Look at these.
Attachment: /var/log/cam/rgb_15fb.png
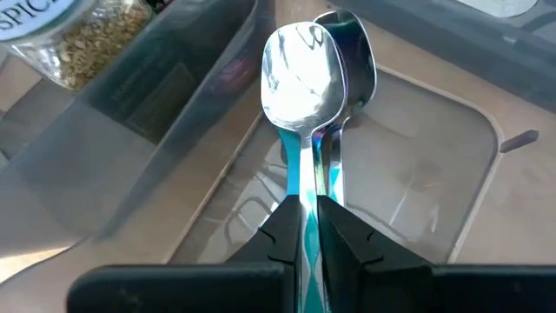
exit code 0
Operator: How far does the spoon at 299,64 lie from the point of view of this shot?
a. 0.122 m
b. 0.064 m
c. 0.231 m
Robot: a. 0.122 m
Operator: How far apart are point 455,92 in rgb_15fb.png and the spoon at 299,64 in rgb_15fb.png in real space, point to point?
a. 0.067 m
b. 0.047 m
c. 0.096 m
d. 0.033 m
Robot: c. 0.096 m
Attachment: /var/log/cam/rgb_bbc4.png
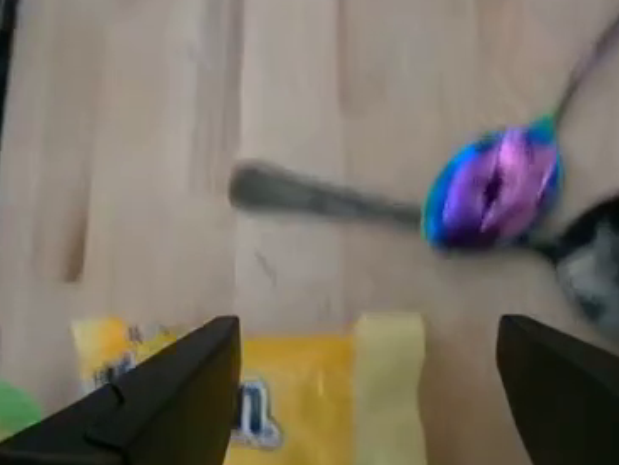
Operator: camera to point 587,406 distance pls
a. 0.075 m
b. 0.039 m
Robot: a. 0.075 m
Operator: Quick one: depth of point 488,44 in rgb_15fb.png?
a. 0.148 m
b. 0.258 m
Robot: a. 0.148 m
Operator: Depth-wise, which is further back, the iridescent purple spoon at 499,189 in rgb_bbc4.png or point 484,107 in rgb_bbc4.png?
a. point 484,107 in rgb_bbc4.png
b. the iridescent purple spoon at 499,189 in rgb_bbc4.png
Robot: a. point 484,107 in rgb_bbc4.png
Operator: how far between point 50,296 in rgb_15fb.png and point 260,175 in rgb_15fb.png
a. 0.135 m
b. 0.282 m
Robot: a. 0.135 m
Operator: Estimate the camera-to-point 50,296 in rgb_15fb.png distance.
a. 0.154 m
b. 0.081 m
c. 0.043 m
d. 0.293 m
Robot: a. 0.154 m
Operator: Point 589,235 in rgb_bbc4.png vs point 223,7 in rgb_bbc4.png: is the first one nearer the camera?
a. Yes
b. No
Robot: a. Yes
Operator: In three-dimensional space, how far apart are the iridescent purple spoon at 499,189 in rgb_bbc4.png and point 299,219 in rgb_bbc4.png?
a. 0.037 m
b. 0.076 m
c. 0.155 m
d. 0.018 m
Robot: b. 0.076 m
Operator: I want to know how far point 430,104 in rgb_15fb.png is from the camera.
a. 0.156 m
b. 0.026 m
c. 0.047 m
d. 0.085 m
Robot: a. 0.156 m
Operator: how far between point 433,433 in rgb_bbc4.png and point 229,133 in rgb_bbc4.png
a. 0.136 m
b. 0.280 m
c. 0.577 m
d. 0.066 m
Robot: a. 0.136 m
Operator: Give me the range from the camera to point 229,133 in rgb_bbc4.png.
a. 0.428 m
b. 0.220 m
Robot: b. 0.220 m
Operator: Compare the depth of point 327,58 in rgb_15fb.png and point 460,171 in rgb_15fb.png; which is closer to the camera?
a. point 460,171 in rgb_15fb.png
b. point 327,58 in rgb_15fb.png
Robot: b. point 327,58 in rgb_15fb.png
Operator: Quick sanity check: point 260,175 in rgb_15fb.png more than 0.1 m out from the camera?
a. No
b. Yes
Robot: b. Yes
